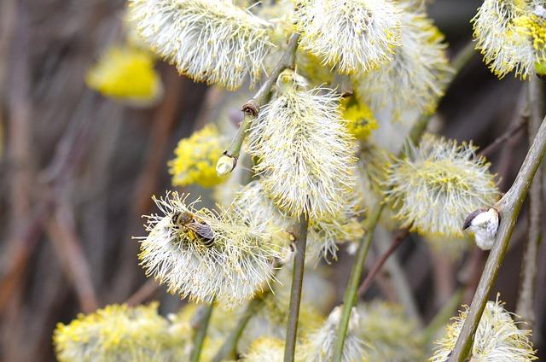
Operator: Estimate depth: the spot at pixel column 148, row 254. Report lengths in centimetres.
Robot: 28.8 centimeters.
Operator: How far apart are the bee at column 193, row 228 and the fuzzy white catkin at column 303, row 150 in real space, point to point, in centimetres?
Robot: 3.5 centimeters.
Operator: I want to know how far the fuzzy white catkin at column 303, row 150 is from the camera. Report lengths in centimetres.
Robot: 28.8 centimeters.
Operator: what is distance of the spot at pixel column 345, row 1 to the camera
Report lengths in centimetres.
Robot: 29.5 centimeters.
Operator: I'd like the distance from the camera to the bee. Report lengths in centimetres.
Robot: 28.1 centimeters.
